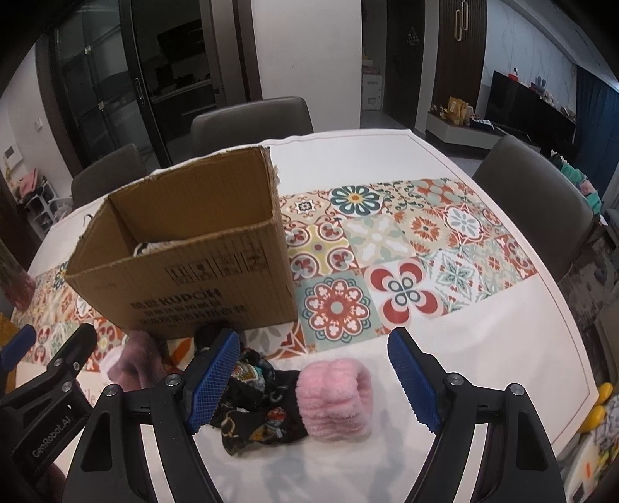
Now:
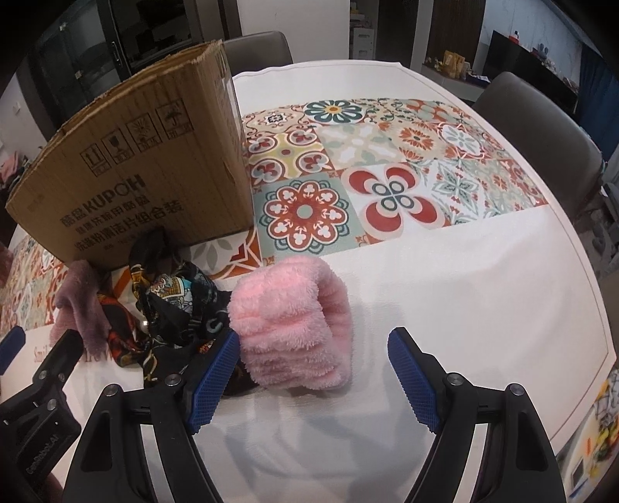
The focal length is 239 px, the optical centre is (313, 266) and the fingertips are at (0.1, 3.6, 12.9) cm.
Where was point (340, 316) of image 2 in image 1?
[366, 391]
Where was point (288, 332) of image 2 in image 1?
[340, 408]
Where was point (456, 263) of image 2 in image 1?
[449, 344]
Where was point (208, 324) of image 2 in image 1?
[271, 396]
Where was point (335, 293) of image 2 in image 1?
[363, 378]
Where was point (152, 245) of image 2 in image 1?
[222, 337]
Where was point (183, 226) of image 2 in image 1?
[243, 319]
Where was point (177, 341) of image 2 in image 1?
[250, 408]
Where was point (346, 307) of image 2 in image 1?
[370, 385]
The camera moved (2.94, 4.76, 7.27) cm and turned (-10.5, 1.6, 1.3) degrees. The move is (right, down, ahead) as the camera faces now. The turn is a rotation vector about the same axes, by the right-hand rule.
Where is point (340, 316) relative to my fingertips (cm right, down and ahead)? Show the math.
In image 1: (366, 391)
Lens distortion: too large to triangulate
Depth ≈ 14.6 cm
Right of the camera = (x - centre x) * depth / focal length = (340 - 313) * 14.6 / 239 = 1.6 cm
Down from the camera = (y - centre y) * depth / focal length = (316 - 266) * 14.6 / 239 = 3.1 cm
From the fingertips = (right, down, depth) - fingertips = (1.6, 3.1, 14.6) - (0.1, 3.6, 12.9) = (1.5, -0.5, 1.7) cm
If I closed now, would that point be between the fingertips? no
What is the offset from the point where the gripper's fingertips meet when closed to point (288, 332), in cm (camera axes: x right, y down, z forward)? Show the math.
In image 1: (340, 408)
Lens distortion: too large to triangulate
Depth ≈ 10.5 cm
Right of the camera = (x - centre x) * depth / focal length = (288 - 313) * 10.5 / 239 = -1.1 cm
Down from the camera = (y - centre y) * depth / focal length = (332 - 266) * 10.5 / 239 = 2.9 cm
From the fingertips = (right, down, depth) - fingertips = (-1.1, 2.9, 10.5) - (0.1, 3.6, 12.9) = (-1.2, -0.7, -2.4) cm
If I closed now, would that point be between the fingertips? maybe
